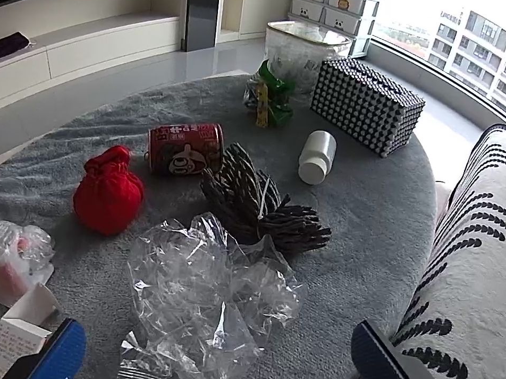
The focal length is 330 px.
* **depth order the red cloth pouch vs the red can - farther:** red can
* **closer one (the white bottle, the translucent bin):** white bottle
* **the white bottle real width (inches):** 1.8
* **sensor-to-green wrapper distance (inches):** 19.1
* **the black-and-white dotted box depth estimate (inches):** 18.9
